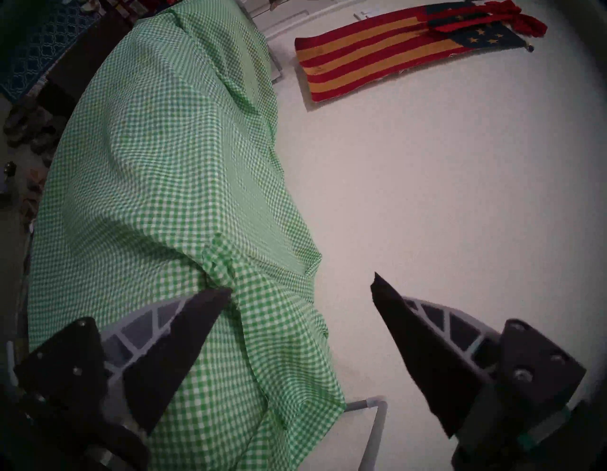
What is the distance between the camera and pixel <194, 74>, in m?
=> Approximately 0.28 m.
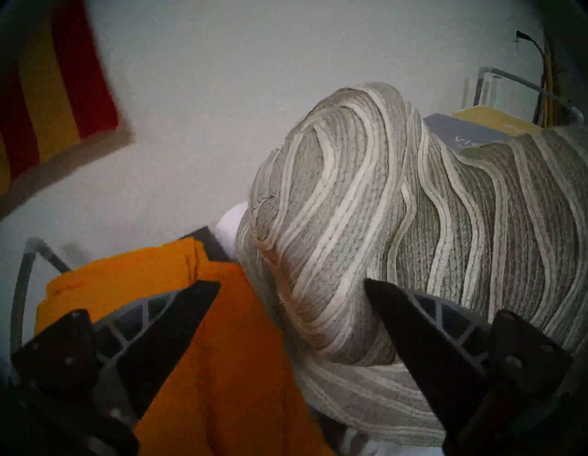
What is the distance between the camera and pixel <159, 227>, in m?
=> Approximately 0.30 m.
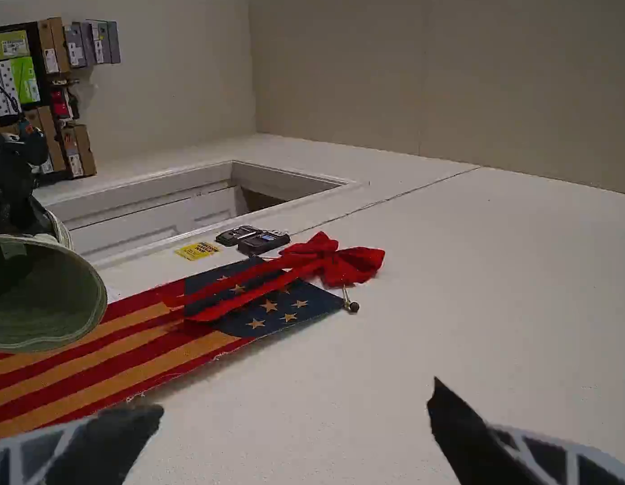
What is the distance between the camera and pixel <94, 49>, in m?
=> Approximately 2.02 m.
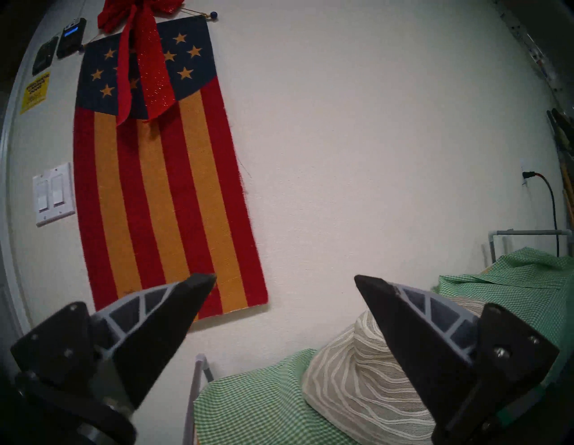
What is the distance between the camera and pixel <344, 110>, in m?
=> Approximately 0.53 m.
